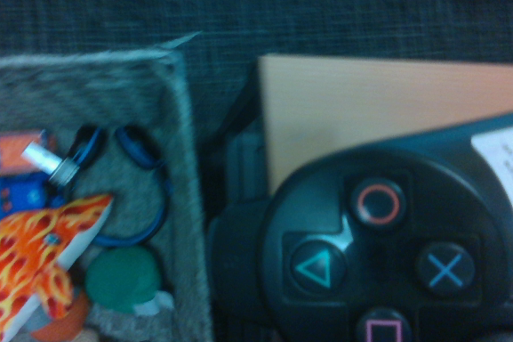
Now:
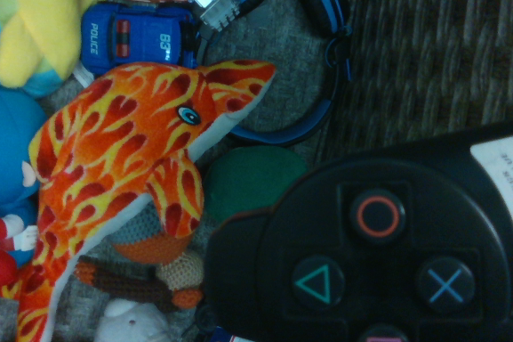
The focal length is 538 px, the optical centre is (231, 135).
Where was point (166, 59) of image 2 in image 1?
[36, 206]
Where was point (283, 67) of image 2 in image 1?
[130, 192]
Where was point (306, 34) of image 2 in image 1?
[140, 167]
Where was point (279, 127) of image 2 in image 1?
[135, 233]
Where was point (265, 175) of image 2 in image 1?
[116, 268]
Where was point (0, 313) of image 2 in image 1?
out of view
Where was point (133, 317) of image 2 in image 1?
out of view
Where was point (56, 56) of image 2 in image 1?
out of view
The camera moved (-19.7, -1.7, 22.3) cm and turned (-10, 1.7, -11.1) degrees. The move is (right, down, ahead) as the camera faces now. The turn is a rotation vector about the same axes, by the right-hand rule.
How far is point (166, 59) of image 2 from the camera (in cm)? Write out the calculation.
Match in image 1: (36, 206)
Lens distortion: small
Corrected for the turn = (36, 206) rotated by (10, -1.7, 11.1) degrees = (17, 72)
Parallax in x = 17 - 166 = -149 px
Pixels from centre = 17 - 231 = -214 px
Depth = (focal length × move right - pixels from centre × move ahead) / parallax = (538 × (-19.7) - (-214) × 22.3) / (-149) = (-10598.6 - (-4772.2)) / (-149) = -5826.4 / (-149) = 39.1 cm
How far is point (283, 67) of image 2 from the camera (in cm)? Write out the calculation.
Match in image 1: (130, 192)
Lens distortion: small
Corrected for the turn = (130, 192) rotated by (10, -1.7, 11.1) degrees = (113, 76)
Parallax in x = 113 - 283 = -170 px
Pixels from centre = 113 - 231 = -118 px
Depth = (focal length × move right - pixels from centre × move ahead) / parallax = (538 × (-19.7) - (-118) × 22.3) / (-170) = (-10598.6 - (-2631.4)) / (-170) = -7967.2 / (-170) = 46.9 cm
